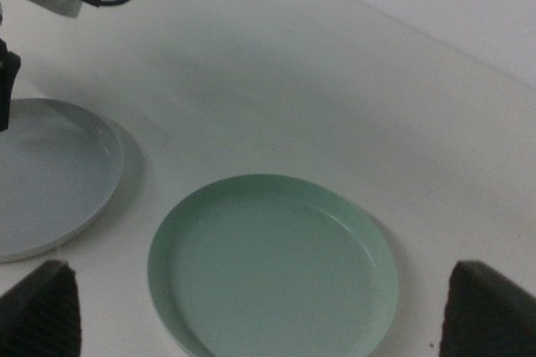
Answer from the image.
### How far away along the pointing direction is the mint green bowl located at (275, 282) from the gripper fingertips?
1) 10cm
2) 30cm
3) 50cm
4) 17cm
2

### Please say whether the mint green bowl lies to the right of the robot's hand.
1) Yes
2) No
1

